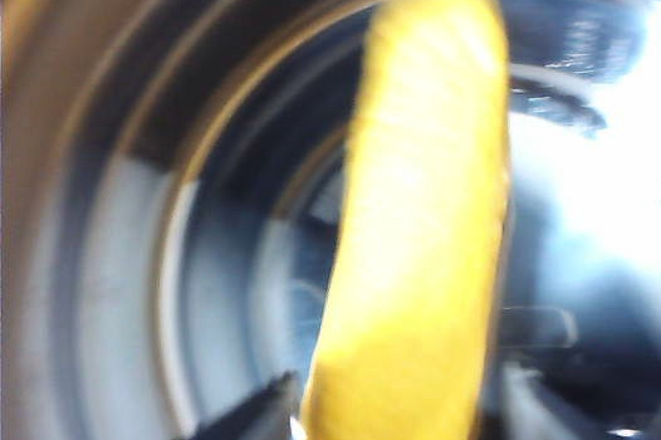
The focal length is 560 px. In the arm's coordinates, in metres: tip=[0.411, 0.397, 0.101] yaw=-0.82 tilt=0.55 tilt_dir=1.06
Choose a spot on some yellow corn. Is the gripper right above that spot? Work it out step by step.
Yellow corn: pixel (409, 265)
Spot straight below the gripper: (411, 385)
Error right in the image ≈ 0.001 m
Error up in the image ≈ 0.026 m
Image right, in the arm's axes = (cos(yaw), sin(yaw)) = (cos(-0.82), sin(-0.82)) = (0.682, -0.731)
Image up, in the arm's axes = (-sin(yaw), cos(yaw)) = (0.731, 0.682)
Move = error right × image right + error up × image up = 0.001 × (0.682, -0.731) + 0.026 × (0.731, 0.682) = (0.020, 0.017) m
New position = tip + move = (0.411, 0.397) + (0.020, 0.017) = (0.431, 0.414) m
Distance to move = √(0.020² + 0.017²) = 0.026 m
Lined up (within 0.02 m)? 0.026 ≥ 0.02, so no
